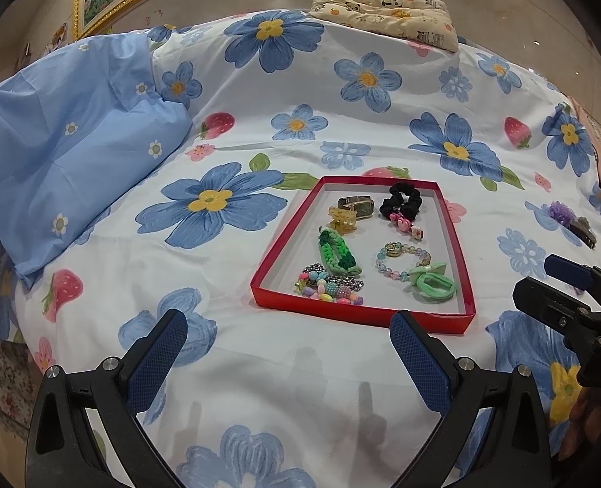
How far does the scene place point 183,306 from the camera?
0.20 metres

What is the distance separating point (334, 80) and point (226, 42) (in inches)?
13.23

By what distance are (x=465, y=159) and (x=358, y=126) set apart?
29.7cm

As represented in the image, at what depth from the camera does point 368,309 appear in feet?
0.63

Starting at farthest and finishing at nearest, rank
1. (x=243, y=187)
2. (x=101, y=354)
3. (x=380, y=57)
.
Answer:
1. (x=380, y=57)
2. (x=243, y=187)
3. (x=101, y=354)

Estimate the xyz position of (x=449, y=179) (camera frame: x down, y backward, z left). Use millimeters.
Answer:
(-131, -419, -306)

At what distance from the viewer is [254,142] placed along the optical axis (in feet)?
1.89

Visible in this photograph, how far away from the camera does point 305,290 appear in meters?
0.24

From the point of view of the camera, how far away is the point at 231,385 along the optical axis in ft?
0.47

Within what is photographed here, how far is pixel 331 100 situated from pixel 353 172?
236 millimetres

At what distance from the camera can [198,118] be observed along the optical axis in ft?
2.08

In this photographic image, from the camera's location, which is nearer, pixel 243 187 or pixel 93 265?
pixel 93 265

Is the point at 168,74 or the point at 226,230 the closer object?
the point at 226,230

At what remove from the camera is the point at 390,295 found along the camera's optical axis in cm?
23.3

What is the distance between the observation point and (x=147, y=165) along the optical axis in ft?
1.66

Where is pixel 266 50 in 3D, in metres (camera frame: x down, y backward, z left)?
(-0.520, -0.496, 0.084)

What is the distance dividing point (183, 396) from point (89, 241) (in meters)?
0.39

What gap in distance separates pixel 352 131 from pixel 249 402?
0.60 metres

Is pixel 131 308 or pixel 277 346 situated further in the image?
pixel 131 308

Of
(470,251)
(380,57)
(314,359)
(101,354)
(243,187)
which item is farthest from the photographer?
(380,57)

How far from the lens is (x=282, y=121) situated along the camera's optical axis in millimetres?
589

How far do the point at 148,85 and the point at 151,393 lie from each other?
2.983 ft

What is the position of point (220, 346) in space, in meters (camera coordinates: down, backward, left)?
(0.076, -0.160, 0.058)
